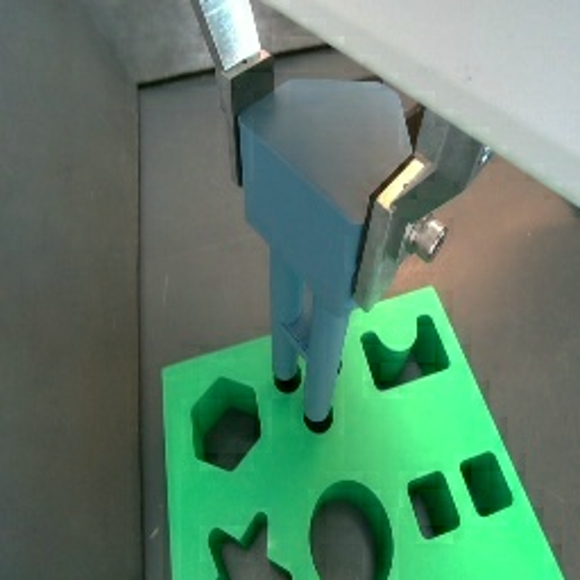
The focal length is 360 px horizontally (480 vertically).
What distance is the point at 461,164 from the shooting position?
3.52 inches

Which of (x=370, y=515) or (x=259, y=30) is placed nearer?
(x=370, y=515)

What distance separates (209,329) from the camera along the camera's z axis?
34.6cm

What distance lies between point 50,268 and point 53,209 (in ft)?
0.163

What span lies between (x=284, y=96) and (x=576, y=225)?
41.1cm

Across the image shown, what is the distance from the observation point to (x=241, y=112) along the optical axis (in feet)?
0.457

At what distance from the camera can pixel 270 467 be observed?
9.57 inches

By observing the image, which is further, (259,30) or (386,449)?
(259,30)

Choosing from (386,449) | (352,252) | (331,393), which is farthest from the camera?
(386,449)

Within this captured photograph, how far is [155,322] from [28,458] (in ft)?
0.459

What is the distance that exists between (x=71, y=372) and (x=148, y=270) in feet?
0.406

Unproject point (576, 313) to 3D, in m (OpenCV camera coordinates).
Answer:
(0.289, 0.016, 0.346)

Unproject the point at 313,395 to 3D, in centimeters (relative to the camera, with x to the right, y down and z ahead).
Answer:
(1.8, 4.6, 21.3)

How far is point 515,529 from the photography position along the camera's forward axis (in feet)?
0.732

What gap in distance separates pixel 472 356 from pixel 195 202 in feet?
1.047

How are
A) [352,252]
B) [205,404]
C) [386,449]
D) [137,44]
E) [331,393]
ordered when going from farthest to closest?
[137,44] → [205,404] → [386,449] → [331,393] → [352,252]

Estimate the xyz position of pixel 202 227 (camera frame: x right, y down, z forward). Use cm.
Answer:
(-9.1, -5.5, 40.2)

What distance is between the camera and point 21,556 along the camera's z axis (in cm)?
21.0

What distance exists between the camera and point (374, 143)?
139mm

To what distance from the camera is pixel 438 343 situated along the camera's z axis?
0.286m

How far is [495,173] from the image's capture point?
1.413 feet

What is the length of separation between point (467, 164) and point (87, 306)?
0.311 metres

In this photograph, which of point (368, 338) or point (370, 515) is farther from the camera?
point (368, 338)
